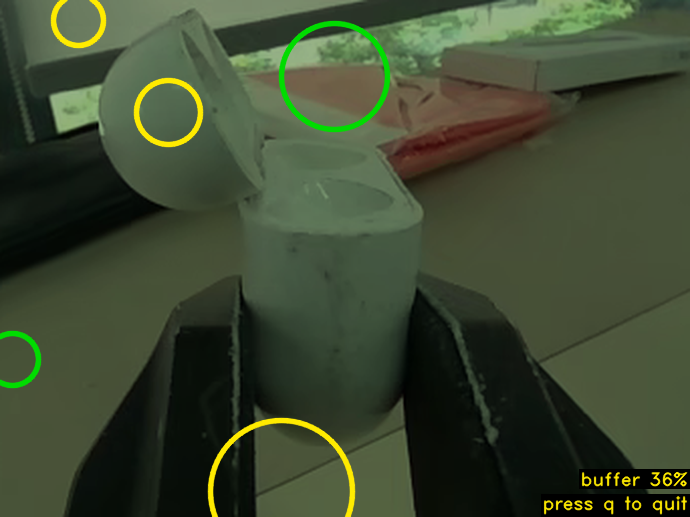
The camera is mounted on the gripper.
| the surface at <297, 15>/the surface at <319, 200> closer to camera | surface at <319, 200> |
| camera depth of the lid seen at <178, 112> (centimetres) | 7.9 |
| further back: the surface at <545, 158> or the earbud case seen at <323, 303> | surface at <545, 158> |
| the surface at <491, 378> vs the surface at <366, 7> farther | surface at <366, 7> |
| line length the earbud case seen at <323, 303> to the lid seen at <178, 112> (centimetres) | 2.5 |
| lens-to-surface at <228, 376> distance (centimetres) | 7.3 |
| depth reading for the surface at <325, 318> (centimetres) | 8.4 |
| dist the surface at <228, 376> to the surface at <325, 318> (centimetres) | 1.5 |
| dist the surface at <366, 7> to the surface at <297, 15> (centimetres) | 7.7 |
